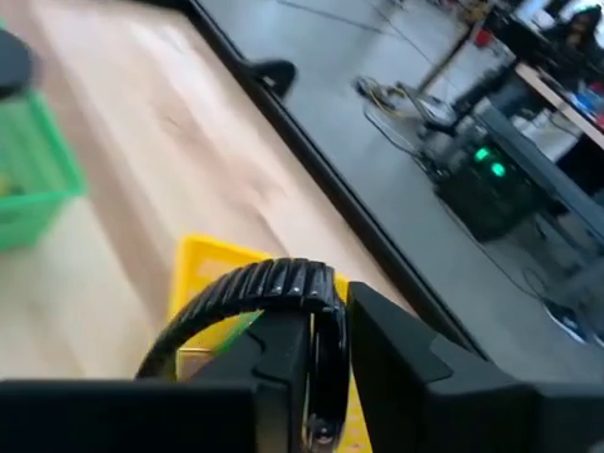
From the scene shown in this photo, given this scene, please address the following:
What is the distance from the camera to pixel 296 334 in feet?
0.245

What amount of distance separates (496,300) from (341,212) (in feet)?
7.231

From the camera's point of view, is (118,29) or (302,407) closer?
(302,407)

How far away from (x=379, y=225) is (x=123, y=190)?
9.42 inches

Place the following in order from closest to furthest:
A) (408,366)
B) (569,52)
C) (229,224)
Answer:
(408,366)
(229,224)
(569,52)

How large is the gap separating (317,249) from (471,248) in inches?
95.80

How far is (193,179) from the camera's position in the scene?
33.4cm

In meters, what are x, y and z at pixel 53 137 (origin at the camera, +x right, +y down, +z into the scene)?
(-0.131, -0.047, 0.211)

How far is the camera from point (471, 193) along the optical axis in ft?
8.691

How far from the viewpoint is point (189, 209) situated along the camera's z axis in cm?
31.1

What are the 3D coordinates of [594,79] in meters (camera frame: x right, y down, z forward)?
(1.619, -0.812, 2.297)

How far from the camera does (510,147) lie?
248.6 cm

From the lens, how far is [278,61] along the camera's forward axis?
47.3 cm

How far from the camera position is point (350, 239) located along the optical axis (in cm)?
39.8

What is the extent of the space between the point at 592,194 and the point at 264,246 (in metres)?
2.803

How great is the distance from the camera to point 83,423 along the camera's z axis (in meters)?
0.035

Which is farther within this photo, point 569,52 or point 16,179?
point 569,52
